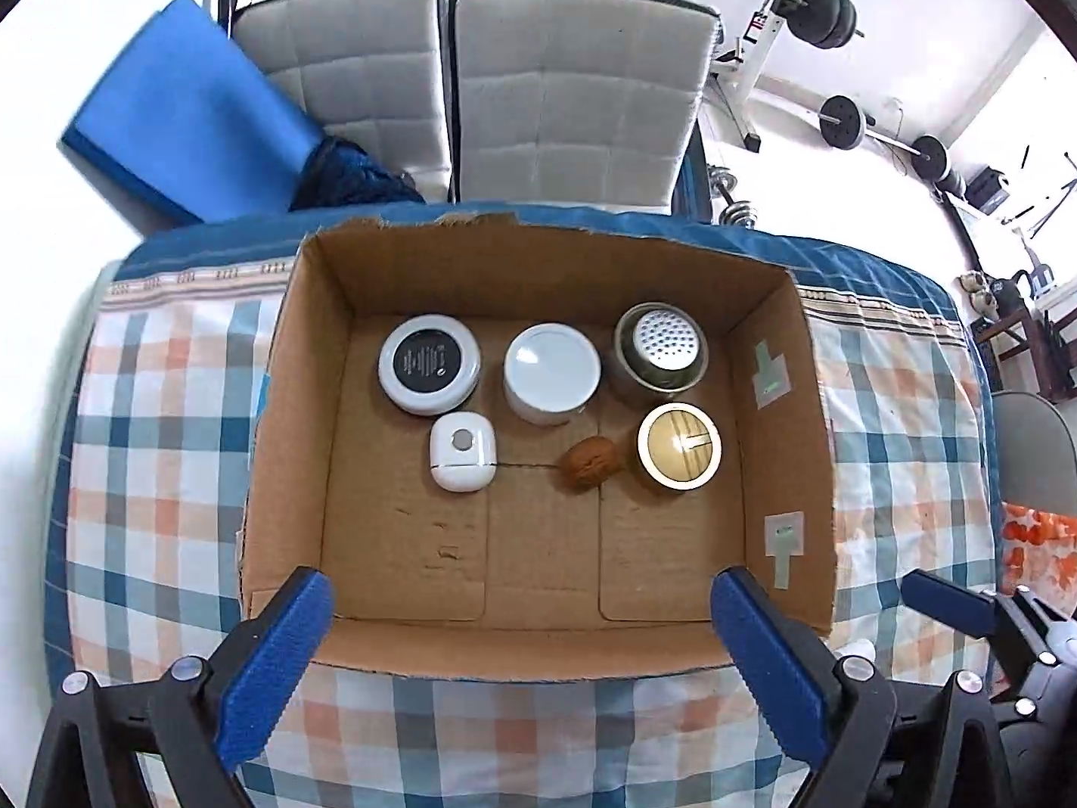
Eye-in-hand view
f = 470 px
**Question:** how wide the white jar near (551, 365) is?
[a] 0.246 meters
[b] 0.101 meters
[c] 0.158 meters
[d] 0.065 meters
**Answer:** [d] 0.065 meters

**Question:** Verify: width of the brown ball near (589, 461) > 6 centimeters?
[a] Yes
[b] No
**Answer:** [b] No

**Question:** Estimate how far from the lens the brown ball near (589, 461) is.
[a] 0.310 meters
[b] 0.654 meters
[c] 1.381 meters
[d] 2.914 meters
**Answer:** [a] 0.310 meters

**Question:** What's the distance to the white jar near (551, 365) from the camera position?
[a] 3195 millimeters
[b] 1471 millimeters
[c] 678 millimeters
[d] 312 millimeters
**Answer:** [d] 312 millimeters

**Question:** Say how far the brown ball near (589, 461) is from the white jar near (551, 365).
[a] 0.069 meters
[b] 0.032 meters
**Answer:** [a] 0.069 meters

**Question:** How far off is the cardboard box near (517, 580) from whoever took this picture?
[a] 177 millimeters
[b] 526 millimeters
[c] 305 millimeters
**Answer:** [c] 305 millimeters

